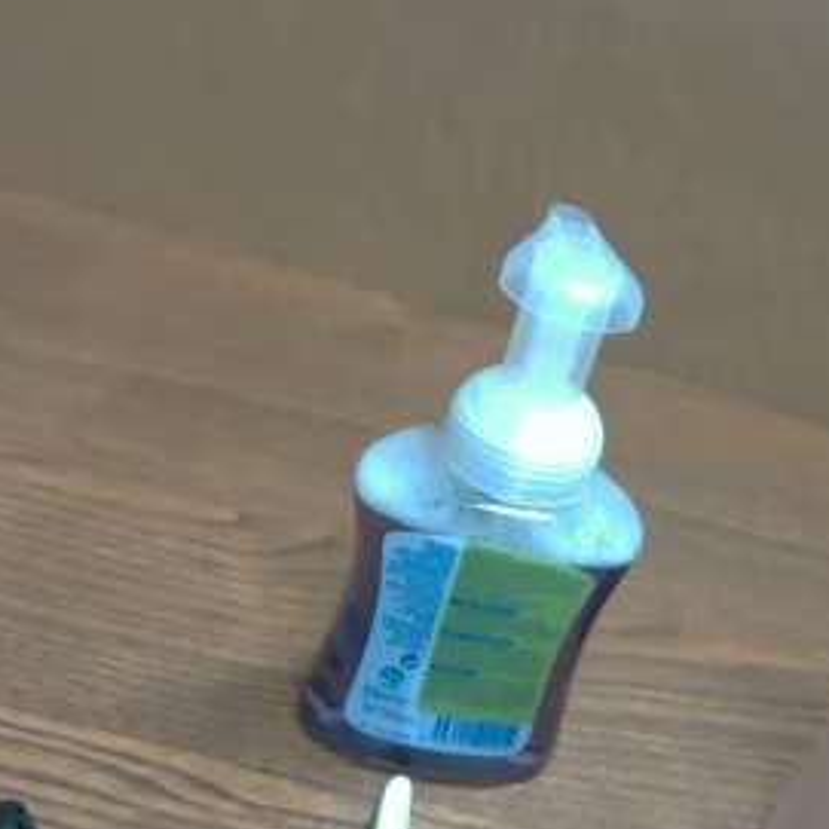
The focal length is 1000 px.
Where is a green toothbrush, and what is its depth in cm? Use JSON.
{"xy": [393, 815], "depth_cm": 28.4}
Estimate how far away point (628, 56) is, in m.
0.523
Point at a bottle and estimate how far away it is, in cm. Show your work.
Pixel: (494, 515)
Endpoints: (373, 445), (635, 556)
Apparent size = sqrt((635 - 373)**2 + (556 - 445)**2) = 285 px
Physical size ~ 7.7 cm
Depth = focal length * physical size / apparent size = 1000 * 7.7 / 285 = 27.0 cm
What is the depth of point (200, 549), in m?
0.367
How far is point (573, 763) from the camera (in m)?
0.333
